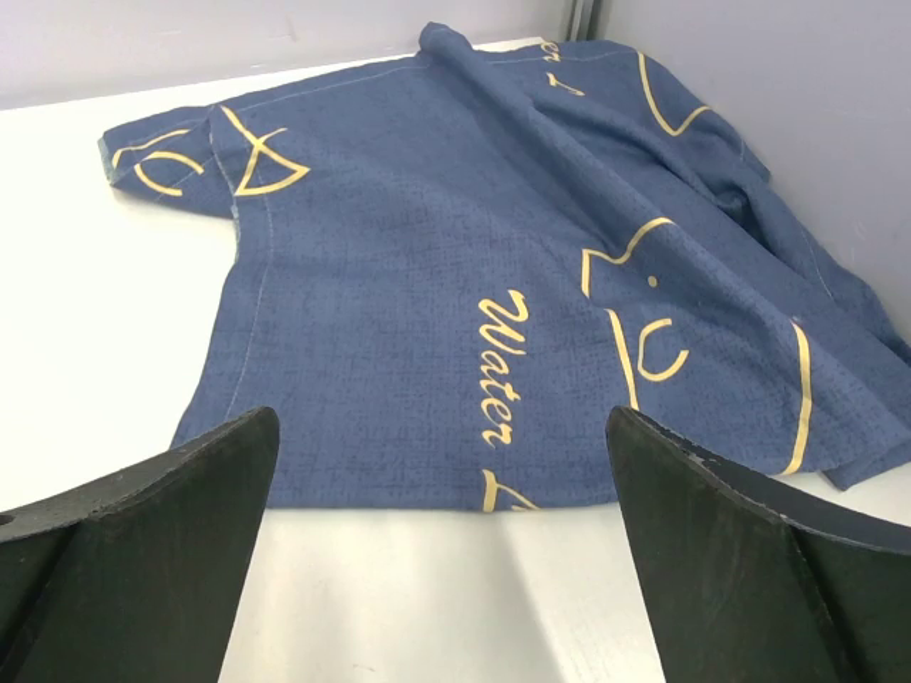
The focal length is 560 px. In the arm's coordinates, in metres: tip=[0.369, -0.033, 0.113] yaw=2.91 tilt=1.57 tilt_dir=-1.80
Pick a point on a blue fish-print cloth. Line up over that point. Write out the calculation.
Blue fish-print cloth: pixel (501, 248)
Where the gripper would land: (444, 552)
Gap right in the picture ~ 0.032 m
Gap up in the picture ~ 0.163 m
Picture right, in the arm's axes = (cos(yaw), sin(yaw)) = (cos(2.91), sin(2.91)) = (-0.973, 0.230)
Picture up, in the arm's axes = (-sin(yaw), cos(yaw)) = (-0.230, -0.973)
Move = gap right * picture right + gap up * picture up = 0.032 * (-0.973, 0.230) + 0.163 * (-0.230, -0.973) = (-0.069, -0.151) m
New position = tip + move = (0.369, -0.033) + (-0.069, -0.151) = (0.300, -0.184) m
Distance to move = sqrt((-0.069)**2 + (-0.151)**2) = 0.166 m
Already lined up (within 0.02 m)? 0.166 >= 0.02, so no
